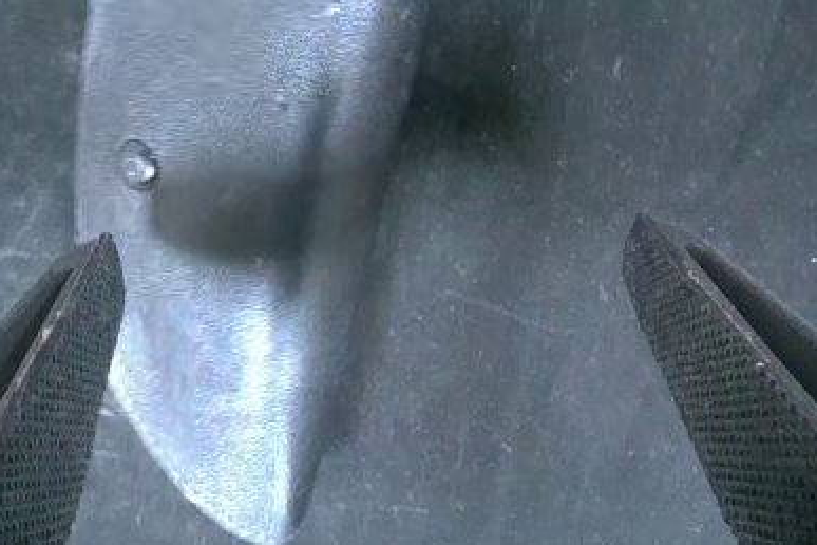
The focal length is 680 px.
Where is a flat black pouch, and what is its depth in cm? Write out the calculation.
Location: (226, 317)
Edge pixels: (74, 187), (369, 223)
Size in the image = √((369 - 74)² + (223 - 187)²) = 297 px
Real size ≈ 6.3 cm
Depth = focal length · real size / size in the image = 680 · 6.3 / 297 = 14.4 cm
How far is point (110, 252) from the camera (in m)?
0.119
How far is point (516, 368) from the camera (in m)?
0.181
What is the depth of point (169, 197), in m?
0.135
